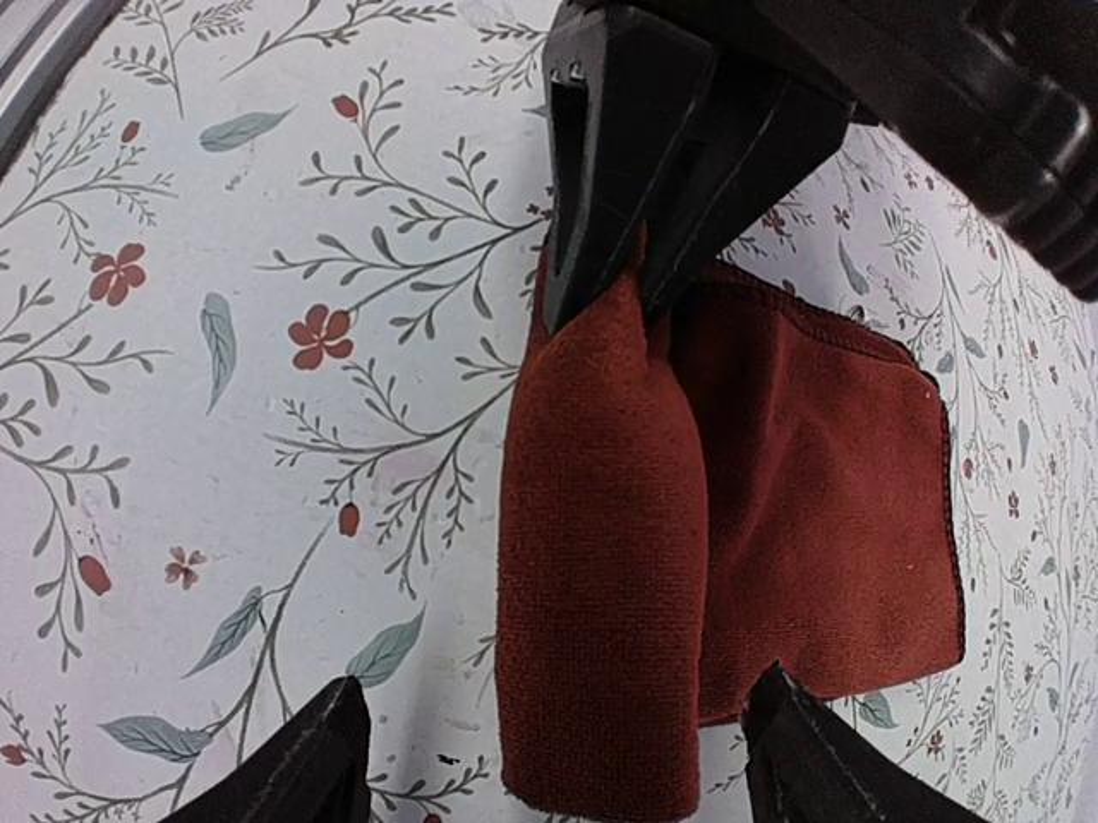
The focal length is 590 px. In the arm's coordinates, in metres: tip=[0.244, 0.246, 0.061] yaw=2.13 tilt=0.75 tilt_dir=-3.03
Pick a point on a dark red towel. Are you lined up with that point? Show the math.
Dark red towel: at (726, 479)
Going straight down, the gripper lands at: (528, 686)
Error right in the image ≈ 0.066 m
Error up in the image ≈ 0.045 m
Image right, in the arm's axes = (cos(yaw), sin(yaw)) = (cos(2.13), sin(2.13)) = (-0.531, 0.848)
Image up, in the arm's axes = (-sin(yaw), cos(yaw)) = (-0.848, -0.531)
Move = error right · image right + error up · image up = 0.066 · (-0.531, 0.848) + 0.045 · (-0.848, -0.531) = (-0.073, 0.032) m
Target = tip + move = (0.244, 0.246) + (-0.073, 0.032) = (0.171, 0.278) m
Distance to move = √((-0.073)² + 0.032²) = 0.080 m
Lined up (within 0.02 m)? 0.080 ≥ 0.02, so no
